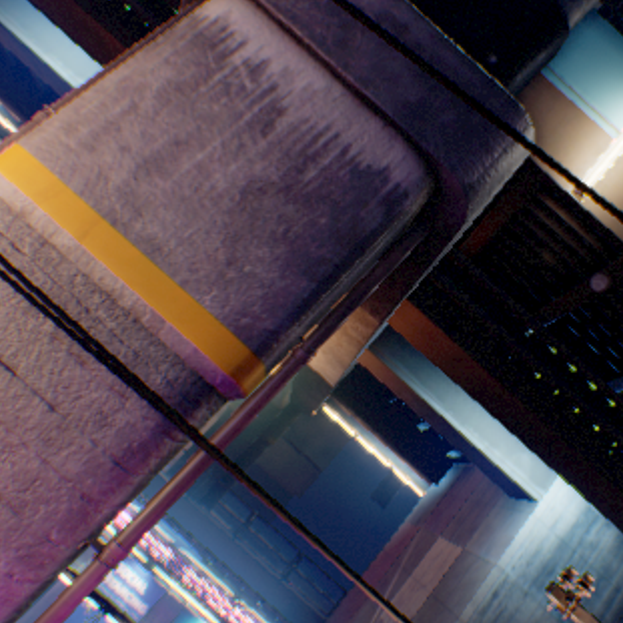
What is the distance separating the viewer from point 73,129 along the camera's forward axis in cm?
694

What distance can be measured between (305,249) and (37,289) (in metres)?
3.03

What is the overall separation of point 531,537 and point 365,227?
38.7 feet

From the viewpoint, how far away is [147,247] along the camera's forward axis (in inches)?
263

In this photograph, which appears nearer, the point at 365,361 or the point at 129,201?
the point at 129,201

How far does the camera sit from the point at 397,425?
1063 inches

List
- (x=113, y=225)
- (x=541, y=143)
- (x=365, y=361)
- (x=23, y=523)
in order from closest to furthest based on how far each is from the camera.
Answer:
(x=23, y=523) < (x=113, y=225) < (x=541, y=143) < (x=365, y=361)

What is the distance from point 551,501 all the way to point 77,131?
1376 cm

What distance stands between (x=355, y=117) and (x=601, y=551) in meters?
13.6

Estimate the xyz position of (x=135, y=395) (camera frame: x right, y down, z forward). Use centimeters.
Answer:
(-154, 76, 644)

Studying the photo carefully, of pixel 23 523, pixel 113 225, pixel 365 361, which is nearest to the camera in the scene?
pixel 23 523

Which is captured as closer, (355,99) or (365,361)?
(355,99)

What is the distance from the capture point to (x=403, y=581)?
68.3 feet

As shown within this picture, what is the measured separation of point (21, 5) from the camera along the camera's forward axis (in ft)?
58.6

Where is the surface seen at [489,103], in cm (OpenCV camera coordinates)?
(209, -244, 712)

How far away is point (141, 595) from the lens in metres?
26.0

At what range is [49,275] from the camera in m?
6.66

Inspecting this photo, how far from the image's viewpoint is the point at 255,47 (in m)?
7.21

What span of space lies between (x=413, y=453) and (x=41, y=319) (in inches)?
871

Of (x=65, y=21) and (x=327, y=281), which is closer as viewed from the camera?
(x=327, y=281)

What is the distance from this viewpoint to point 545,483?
1571 centimetres

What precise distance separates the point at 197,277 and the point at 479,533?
14.2m

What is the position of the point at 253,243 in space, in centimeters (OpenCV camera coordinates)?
(-52, -71, 673)
